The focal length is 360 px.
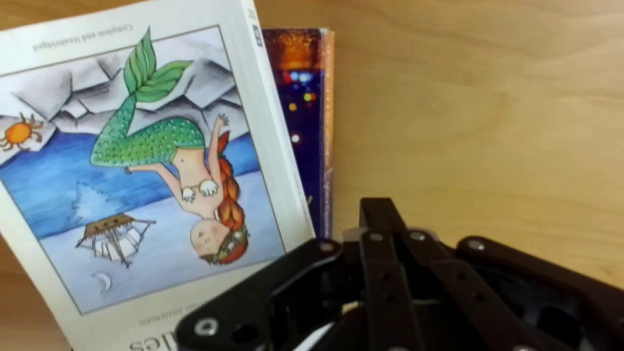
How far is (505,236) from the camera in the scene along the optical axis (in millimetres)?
230

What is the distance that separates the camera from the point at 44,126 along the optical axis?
0.472 feet

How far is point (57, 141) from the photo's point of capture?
5.76 inches

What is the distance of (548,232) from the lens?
22.9 cm

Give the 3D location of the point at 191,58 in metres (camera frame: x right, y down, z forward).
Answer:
(-0.050, -0.049, 0.147)

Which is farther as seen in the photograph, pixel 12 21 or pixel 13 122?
pixel 12 21

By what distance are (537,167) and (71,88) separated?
0.244 meters

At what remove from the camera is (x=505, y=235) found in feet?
0.754

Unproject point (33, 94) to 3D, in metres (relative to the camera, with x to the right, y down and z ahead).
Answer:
(-0.109, -0.032, 0.140)

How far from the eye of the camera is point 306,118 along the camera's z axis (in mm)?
174

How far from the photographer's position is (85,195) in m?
0.155

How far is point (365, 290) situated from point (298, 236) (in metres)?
0.087

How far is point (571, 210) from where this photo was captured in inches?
8.81

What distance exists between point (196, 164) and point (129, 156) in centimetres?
2.8

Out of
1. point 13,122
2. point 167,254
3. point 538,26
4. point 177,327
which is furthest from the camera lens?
point 538,26

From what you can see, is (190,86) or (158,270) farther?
(158,270)

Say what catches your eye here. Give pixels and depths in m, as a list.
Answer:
- top book (146, 126): 0.151 m

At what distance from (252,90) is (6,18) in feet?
0.516
